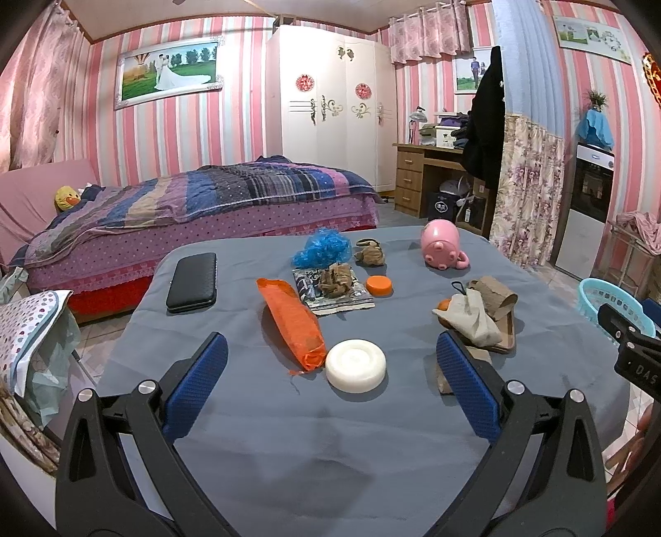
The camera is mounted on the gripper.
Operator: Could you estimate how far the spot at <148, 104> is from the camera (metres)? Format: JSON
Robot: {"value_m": 1.91}
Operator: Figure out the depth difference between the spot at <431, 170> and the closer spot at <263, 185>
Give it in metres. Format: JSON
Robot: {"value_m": 1.07}
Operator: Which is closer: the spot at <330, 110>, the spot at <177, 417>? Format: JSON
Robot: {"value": "spot at <177, 417>"}
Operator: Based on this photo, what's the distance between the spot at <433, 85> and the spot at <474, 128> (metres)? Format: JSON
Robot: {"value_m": 1.32}
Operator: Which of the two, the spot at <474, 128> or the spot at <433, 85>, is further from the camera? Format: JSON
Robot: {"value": "spot at <433, 85>"}
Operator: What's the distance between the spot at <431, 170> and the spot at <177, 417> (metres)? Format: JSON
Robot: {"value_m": 2.62}
